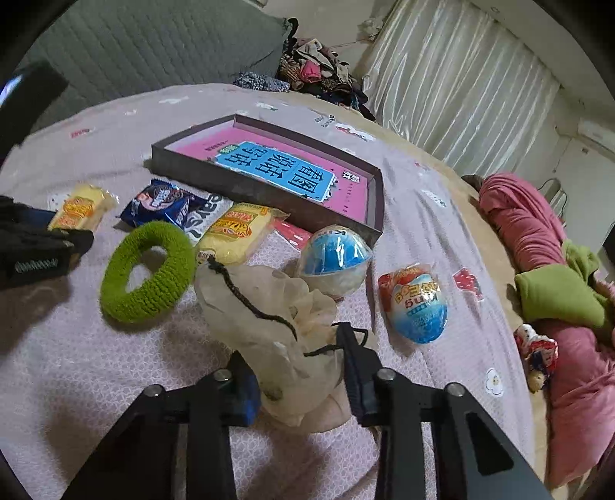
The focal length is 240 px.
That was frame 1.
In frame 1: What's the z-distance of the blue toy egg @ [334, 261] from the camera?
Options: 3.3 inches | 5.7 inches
5.7 inches
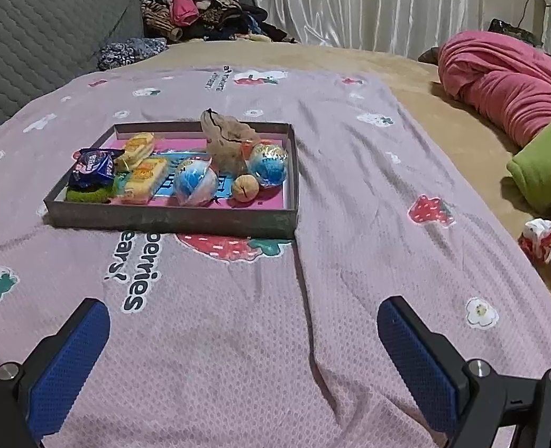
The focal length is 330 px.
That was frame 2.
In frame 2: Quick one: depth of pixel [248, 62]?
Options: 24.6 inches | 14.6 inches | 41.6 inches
41.6 inches
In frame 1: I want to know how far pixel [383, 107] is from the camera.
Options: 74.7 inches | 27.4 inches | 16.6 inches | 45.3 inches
74.7 inches
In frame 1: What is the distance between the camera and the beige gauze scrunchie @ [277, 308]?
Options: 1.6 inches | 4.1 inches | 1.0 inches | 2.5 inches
4.1 inches
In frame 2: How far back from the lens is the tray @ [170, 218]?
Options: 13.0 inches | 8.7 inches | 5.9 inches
13.0 inches
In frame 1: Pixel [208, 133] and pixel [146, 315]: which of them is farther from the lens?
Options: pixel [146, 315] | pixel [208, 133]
pixel [208, 133]
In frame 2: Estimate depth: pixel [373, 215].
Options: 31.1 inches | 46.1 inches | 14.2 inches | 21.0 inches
14.2 inches
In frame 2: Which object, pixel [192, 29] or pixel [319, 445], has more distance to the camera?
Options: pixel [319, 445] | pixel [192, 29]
pixel [192, 29]
